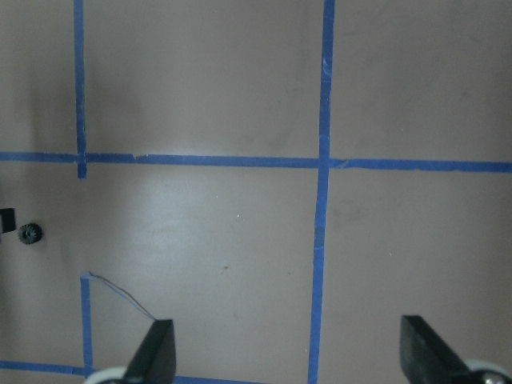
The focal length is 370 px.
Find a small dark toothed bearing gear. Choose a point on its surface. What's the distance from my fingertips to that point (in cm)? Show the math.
Where the fingertips would meet: at (284, 325), depth ≈ 16.0 cm
Small dark toothed bearing gear: at (29, 232), depth ≈ 39.7 cm
Forward = object depth - fingertip depth = 39.7 - 16.0 = 23.7 cm
Right of the fingertips ≈ -25.6 cm
Down from the fingertips ≈ -1.4 cm
Total distance = √(forward² + right² + down²) = √(23.7² + (-25.6)² + (-1.4)²) = 34.9 cm
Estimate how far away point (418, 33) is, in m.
0.337
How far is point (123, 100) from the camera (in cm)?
37.3
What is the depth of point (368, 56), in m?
0.344
